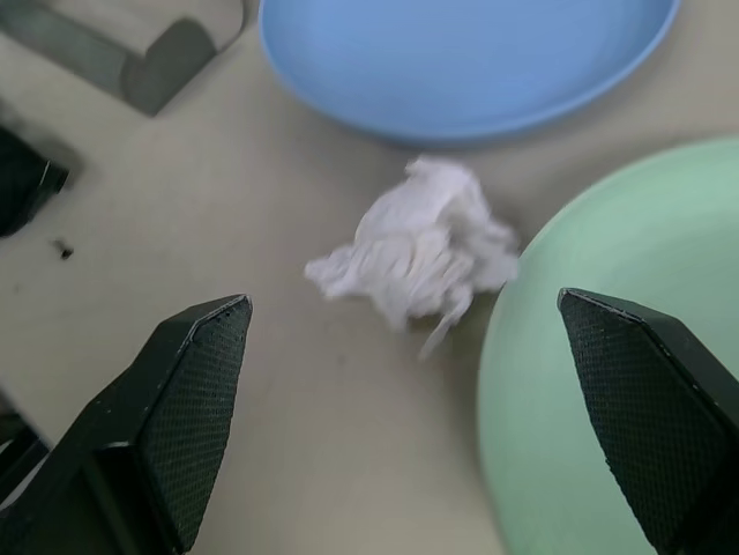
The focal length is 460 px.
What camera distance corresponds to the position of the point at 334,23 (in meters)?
0.248

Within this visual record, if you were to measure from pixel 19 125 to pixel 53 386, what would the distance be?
0.562 feet

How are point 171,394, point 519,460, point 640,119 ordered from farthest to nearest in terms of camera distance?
point 640,119
point 519,460
point 171,394

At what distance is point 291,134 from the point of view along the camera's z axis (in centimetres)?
22.6

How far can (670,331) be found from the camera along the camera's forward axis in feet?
0.237

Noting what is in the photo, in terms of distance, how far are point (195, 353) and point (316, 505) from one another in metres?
0.106

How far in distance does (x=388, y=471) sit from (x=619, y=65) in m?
0.179

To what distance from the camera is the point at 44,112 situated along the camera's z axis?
0.268m

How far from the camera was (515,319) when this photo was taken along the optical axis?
0.161 metres

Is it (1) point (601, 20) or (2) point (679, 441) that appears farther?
(1) point (601, 20)

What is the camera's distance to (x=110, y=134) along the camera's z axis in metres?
0.251

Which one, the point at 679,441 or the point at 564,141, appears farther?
the point at 564,141

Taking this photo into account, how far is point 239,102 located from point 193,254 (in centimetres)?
9.1

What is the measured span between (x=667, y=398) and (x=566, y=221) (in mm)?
107

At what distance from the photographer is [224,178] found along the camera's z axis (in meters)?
0.222

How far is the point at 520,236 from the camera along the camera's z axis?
0.174 m

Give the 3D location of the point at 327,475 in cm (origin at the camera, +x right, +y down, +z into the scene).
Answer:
(-1.2, 6.9, 15.8)

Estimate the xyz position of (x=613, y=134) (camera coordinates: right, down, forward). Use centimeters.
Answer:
(10.2, -5.7, 18.4)

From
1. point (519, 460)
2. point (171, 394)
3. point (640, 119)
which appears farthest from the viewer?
point (640, 119)

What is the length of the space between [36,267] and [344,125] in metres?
0.163

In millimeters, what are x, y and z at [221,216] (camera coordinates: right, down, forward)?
(-66, -27, 213)

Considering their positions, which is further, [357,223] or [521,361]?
[357,223]

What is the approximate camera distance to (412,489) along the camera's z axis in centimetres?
15.0
